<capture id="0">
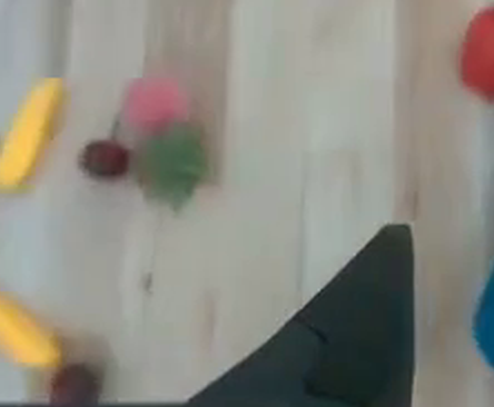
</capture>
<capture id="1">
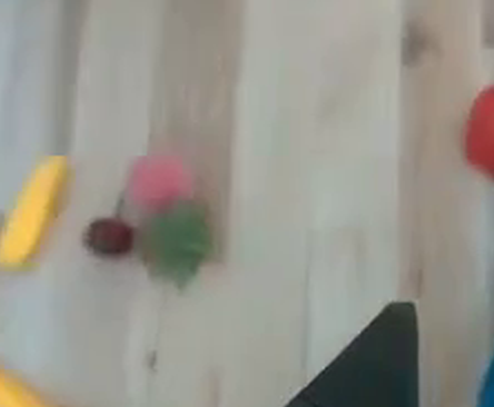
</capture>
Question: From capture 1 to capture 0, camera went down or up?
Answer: down

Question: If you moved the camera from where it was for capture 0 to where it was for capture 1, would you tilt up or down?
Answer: up

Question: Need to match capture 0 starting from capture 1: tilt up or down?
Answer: down

